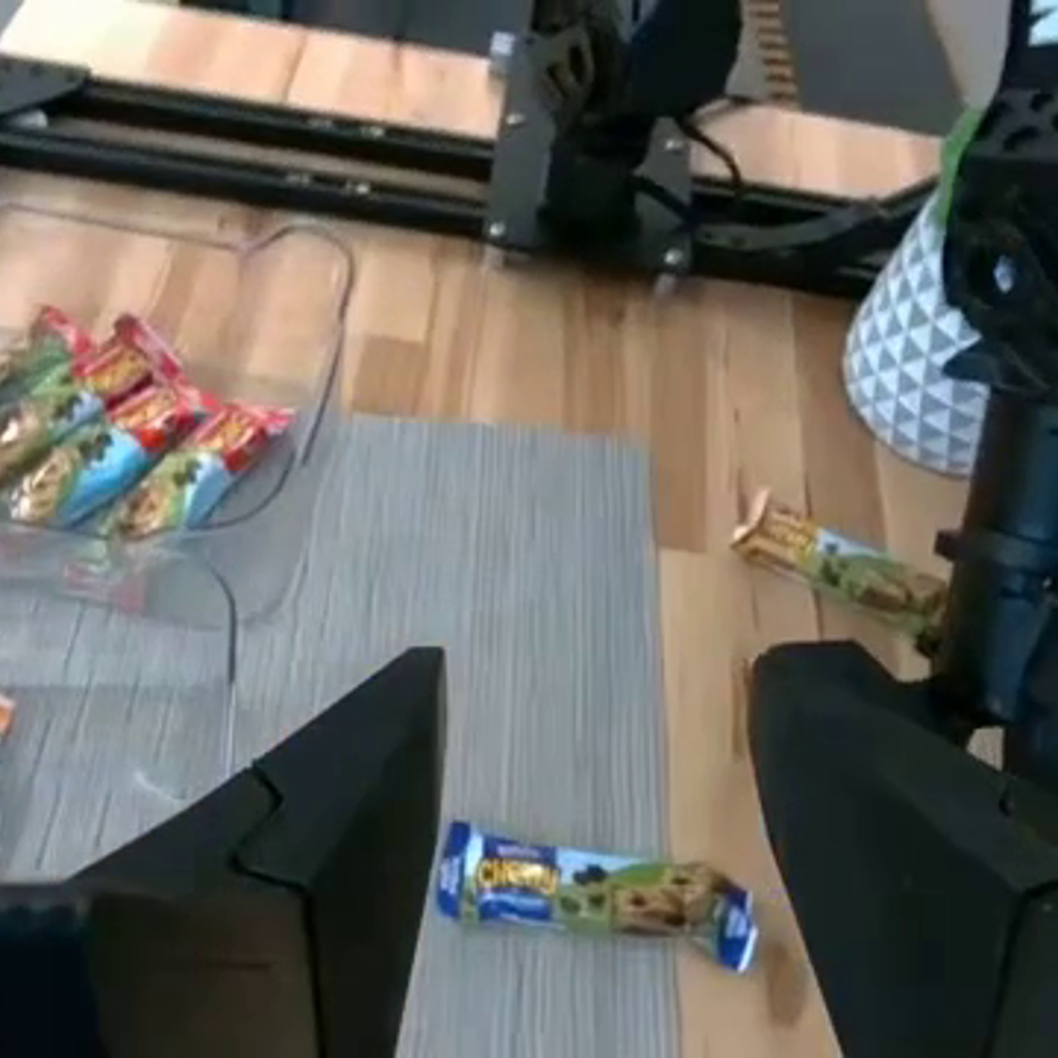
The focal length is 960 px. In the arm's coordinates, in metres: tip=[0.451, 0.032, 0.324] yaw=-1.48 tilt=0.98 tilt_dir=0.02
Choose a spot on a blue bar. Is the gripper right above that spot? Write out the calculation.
Blue bar: pixel (598, 889)
Going straight down, the gripper lands: below the image
Error right in the image ≈ 0.049 m
Error up in the image ≈ 0.063 m
Image right, in the arm's axes = (cos(yaw), sin(yaw)) = (cos(-1.48), sin(-1.48)) = (0.091, -0.996)
Image up, in the arm's axes = (-sin(yaw), cos(yaw)) = (0.996, 0.091)
Move = error right × image right + error up × image up = 0.049 × (0.091, -0.996) + 0.063 × (0.996, 0.091) = (0.067, -0.043) m
New position = tip + move = (0.451, 0.032) + (0.067, -0.043) = (0.518, -0.011) m
Length of the move = √(0.067² + (-0.043)²) = 0.080 m
Lined up (within 0.02 m)? 0.080 ≥ 0.02, so no
